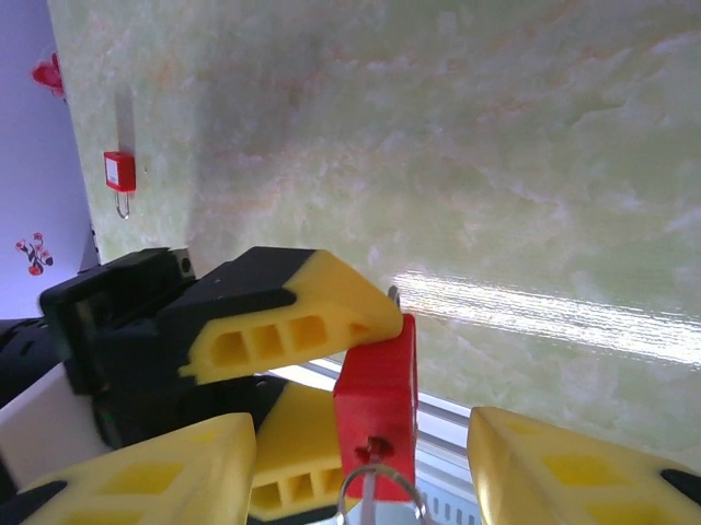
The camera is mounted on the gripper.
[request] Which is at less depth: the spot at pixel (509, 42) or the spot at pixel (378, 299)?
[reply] the spot at pixel (378, 299)
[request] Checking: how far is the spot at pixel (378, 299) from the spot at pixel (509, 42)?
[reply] 20.7 cm
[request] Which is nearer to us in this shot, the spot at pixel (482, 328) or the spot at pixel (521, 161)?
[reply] the spot at pixel (521, 161)
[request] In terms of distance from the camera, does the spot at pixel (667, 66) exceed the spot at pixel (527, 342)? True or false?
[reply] false
